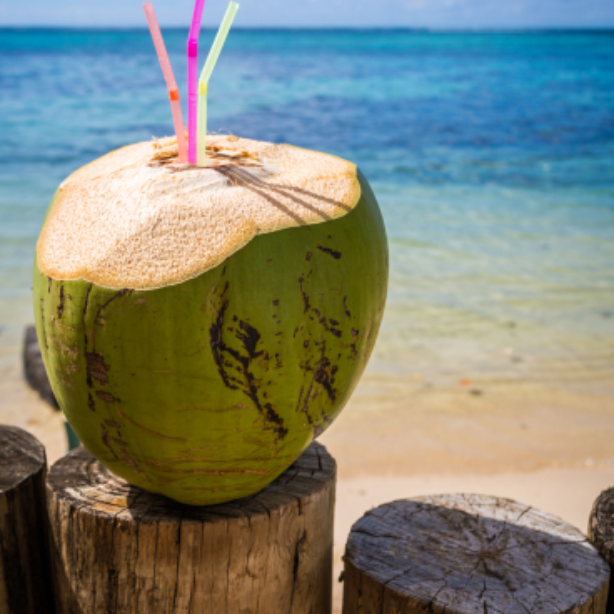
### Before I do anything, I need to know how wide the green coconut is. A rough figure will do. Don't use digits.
Twenty centimetres

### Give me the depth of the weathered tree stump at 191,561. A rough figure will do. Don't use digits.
Sixty-three centimetres

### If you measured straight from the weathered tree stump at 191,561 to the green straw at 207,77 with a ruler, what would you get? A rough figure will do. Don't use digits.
Twenty-seven centimetres

